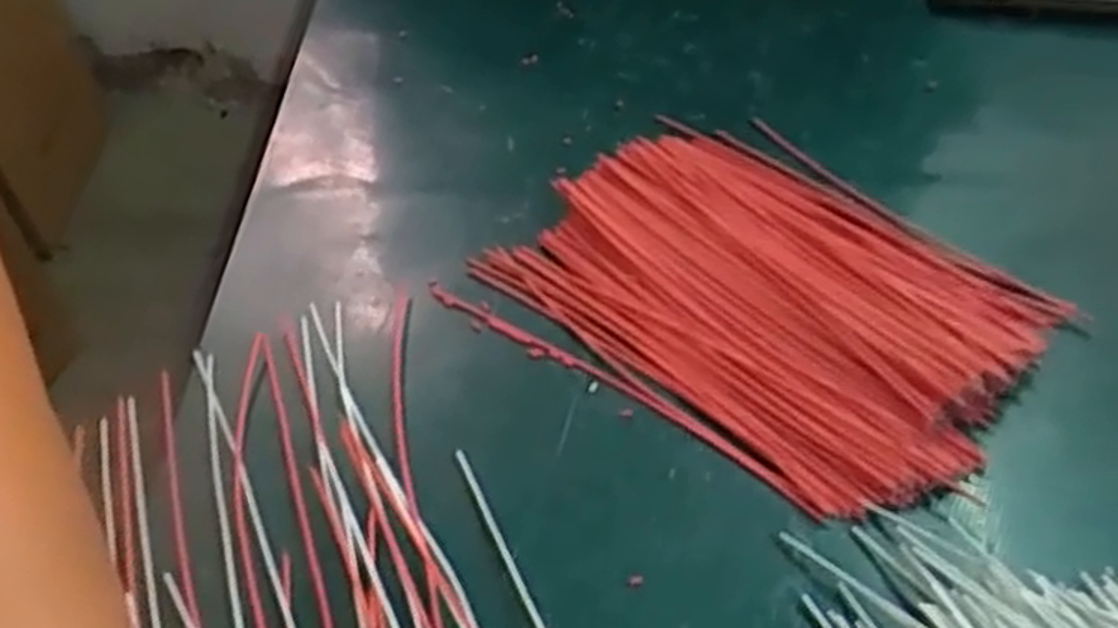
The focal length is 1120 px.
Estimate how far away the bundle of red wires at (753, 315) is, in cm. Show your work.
Edges: (554, 183), (972, 431)
Real size ≈ 15.1 cm
Size in pixels = √((972 - 554)² + (431 - 183)²) = 486 px
Distance = focal length × real size / size in pixels = 1120 × 15.1 / 486 = 34.8 cm
